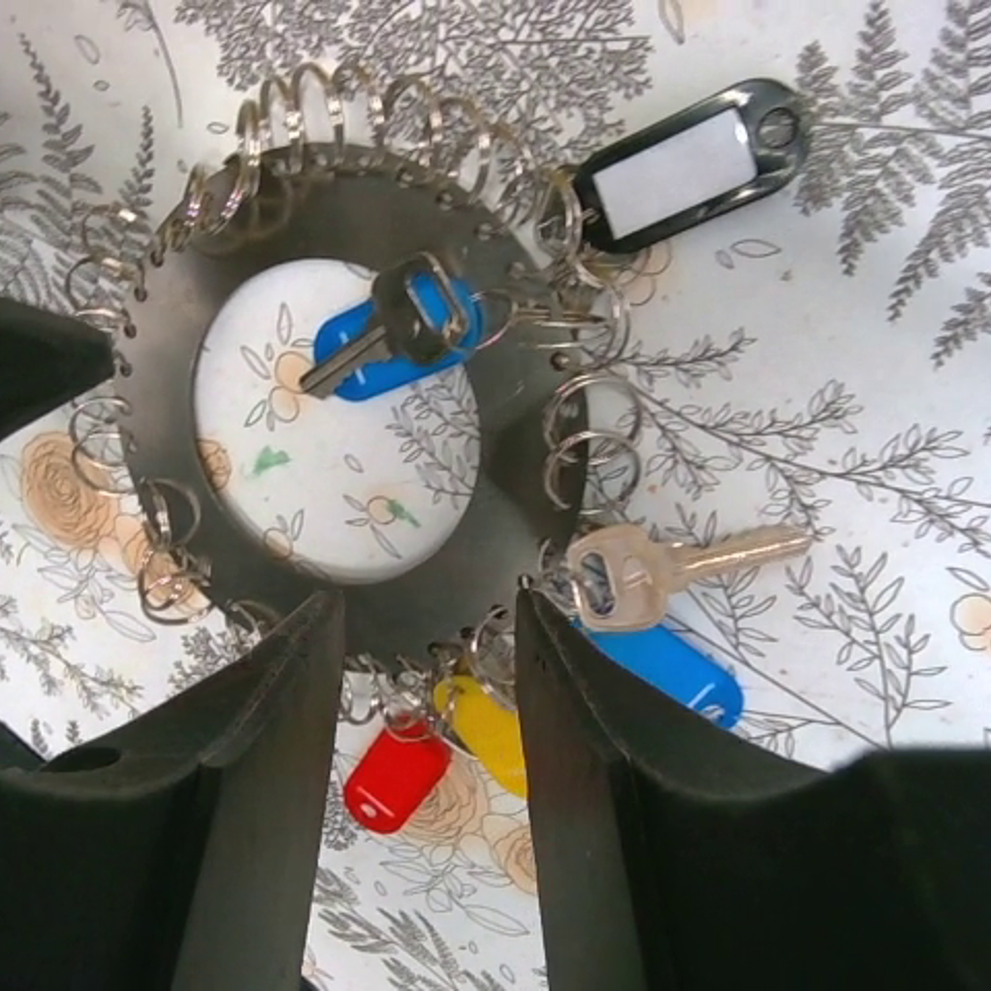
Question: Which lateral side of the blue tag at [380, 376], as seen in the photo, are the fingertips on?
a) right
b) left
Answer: a) right

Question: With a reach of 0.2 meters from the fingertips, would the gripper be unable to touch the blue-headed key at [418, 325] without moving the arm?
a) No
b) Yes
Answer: a) No

